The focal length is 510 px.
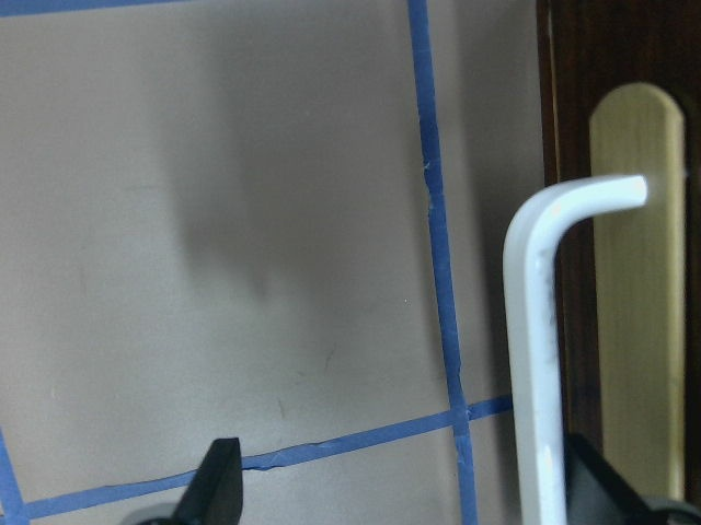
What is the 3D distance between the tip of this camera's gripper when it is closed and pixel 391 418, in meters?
0.135

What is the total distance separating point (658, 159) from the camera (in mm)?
153

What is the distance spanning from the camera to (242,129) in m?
0.249

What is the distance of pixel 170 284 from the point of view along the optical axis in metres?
0.255

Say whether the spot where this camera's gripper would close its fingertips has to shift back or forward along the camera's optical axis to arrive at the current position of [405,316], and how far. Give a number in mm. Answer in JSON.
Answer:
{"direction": "forward", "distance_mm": 122}

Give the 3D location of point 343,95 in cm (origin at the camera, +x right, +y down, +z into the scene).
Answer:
(-0.5, -8.5, 25.5)

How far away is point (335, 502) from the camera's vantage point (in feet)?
0.962

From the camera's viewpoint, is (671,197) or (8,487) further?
(8,487)

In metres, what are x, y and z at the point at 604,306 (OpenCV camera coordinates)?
(0.089, 0.015, 0.181)

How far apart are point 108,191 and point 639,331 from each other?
231mm

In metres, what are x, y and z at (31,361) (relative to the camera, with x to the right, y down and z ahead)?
(-0.158, 0.048, 0.249)

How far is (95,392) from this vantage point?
0.843 feet

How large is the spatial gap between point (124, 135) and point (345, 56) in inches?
4.45

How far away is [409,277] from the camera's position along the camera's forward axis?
278mm

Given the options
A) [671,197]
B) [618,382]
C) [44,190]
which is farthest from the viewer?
[44,190]

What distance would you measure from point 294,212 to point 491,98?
121mm

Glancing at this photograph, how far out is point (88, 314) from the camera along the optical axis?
25.0cm

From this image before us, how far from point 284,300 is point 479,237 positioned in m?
0.112

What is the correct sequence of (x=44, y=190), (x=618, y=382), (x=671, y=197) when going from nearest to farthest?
1. (x=671, y=197)
2. (x=618, y=382)
3. (x=44, y=190)

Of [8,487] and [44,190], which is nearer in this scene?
[44,190]

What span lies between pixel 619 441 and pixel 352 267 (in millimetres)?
145

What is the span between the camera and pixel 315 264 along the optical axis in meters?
0.267

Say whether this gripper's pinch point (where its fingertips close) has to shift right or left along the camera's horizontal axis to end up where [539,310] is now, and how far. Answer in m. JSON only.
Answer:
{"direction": "right", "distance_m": 0.044}

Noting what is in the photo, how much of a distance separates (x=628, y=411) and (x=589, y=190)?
8.1cm

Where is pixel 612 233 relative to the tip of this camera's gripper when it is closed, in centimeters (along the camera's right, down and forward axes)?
(7.6, -6.8, 1.3)

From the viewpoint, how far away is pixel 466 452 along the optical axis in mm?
304
